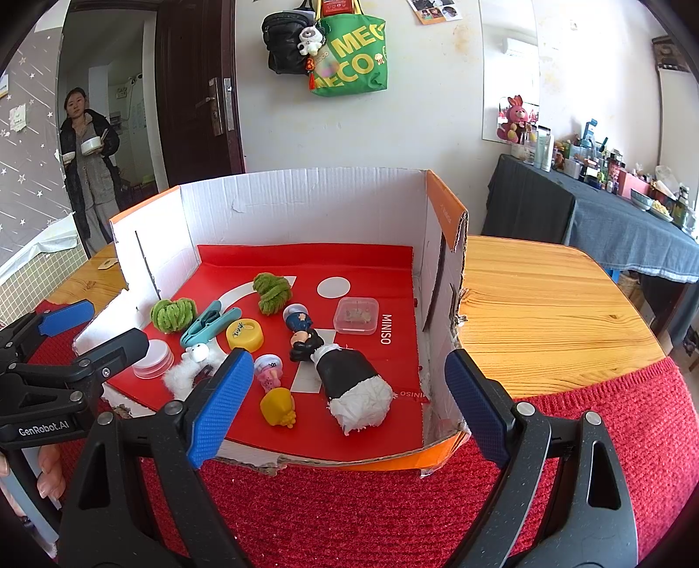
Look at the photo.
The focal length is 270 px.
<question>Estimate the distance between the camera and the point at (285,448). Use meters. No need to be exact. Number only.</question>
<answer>0.11</answer>
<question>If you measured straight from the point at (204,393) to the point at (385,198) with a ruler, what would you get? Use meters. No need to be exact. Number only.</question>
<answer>0.18</answer>
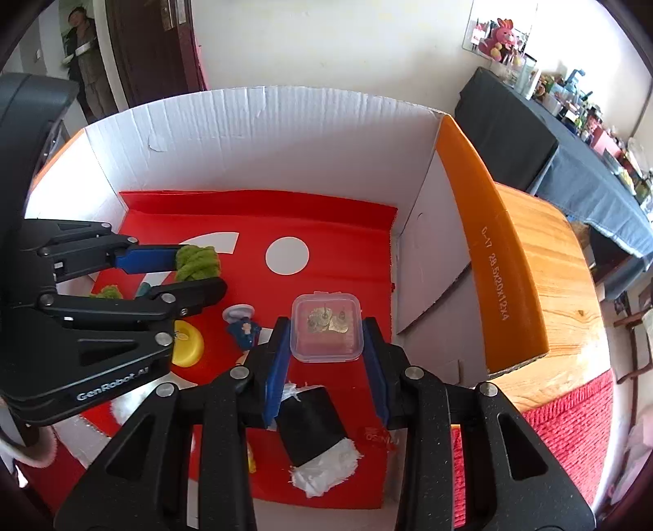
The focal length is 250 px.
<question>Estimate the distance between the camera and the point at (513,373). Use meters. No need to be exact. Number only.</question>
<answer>0.12</answer>
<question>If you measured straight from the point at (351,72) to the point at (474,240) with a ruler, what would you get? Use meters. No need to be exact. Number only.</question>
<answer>1.02</answer>
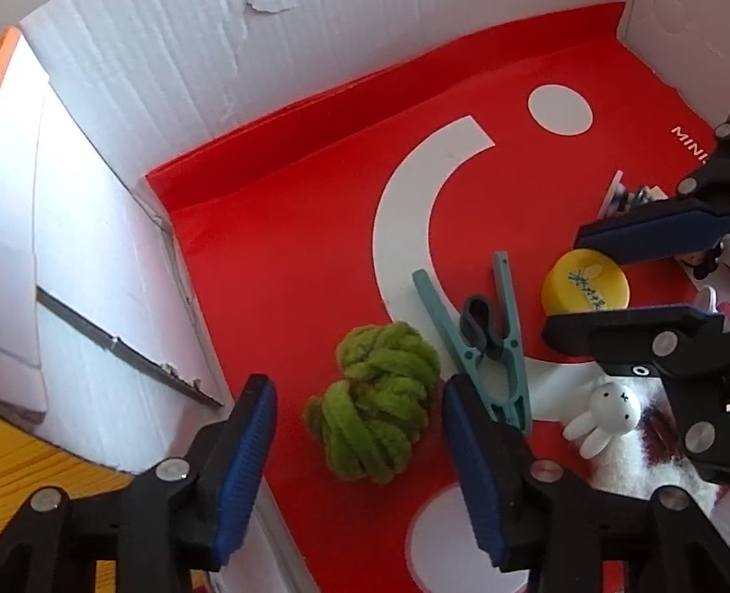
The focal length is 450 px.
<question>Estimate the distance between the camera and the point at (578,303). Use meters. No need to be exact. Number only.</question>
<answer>0.15</answer>
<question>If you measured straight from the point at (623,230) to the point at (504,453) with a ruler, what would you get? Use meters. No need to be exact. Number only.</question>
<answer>0.10</answer>
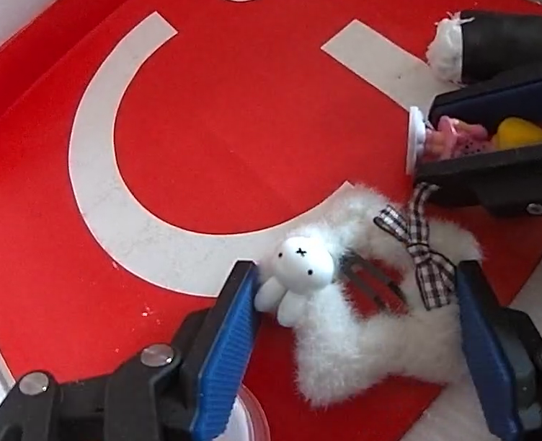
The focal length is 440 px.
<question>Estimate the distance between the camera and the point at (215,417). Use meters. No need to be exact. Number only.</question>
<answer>0.07</answer>
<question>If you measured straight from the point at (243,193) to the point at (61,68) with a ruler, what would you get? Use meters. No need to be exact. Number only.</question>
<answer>0.09</answer>
